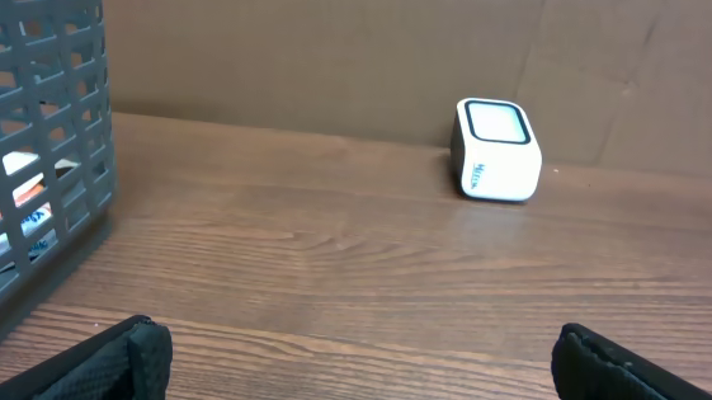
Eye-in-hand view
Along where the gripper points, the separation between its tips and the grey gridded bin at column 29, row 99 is 16.9 cm.
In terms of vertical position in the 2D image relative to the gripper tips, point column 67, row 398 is further down.
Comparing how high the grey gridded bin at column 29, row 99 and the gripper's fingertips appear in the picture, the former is higher.
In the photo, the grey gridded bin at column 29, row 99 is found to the left of the gripper.
